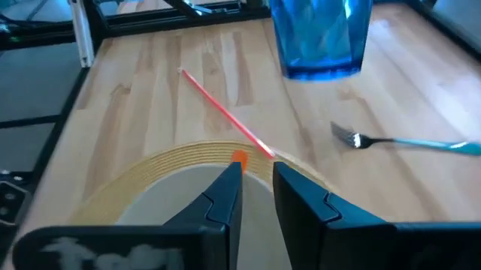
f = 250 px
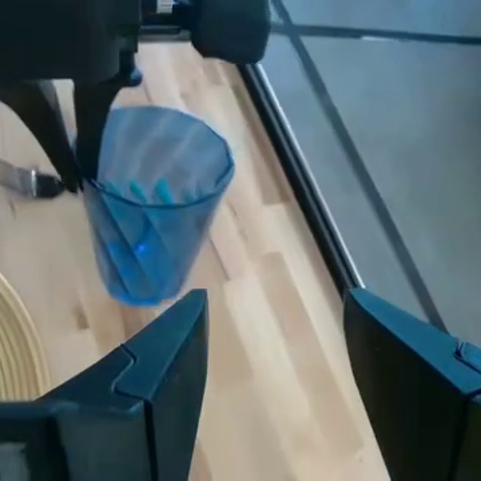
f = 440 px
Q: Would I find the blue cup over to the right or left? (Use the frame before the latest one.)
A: right
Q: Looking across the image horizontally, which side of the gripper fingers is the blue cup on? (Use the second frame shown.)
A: left
